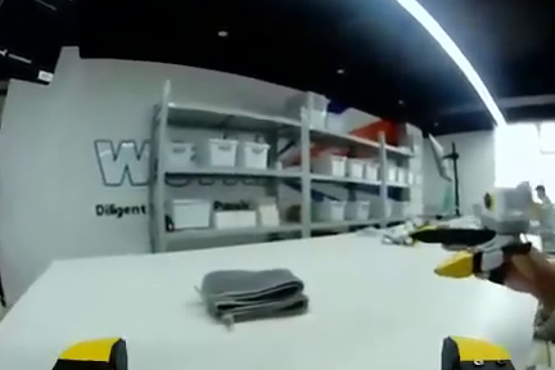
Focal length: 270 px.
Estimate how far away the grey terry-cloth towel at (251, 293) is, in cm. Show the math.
True span ~ 17.7 cm
Edges: (204, 300), (302, 286)
Apparent span = sqrt((302 - 204)**2 + (300 - 286)**2) = 99 px
Depth = focal length * true span / apparent span = 270 * 17.7 / 99 = 48.3 cm
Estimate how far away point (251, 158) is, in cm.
248.0
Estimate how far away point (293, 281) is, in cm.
48.0
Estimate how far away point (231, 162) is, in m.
2.369
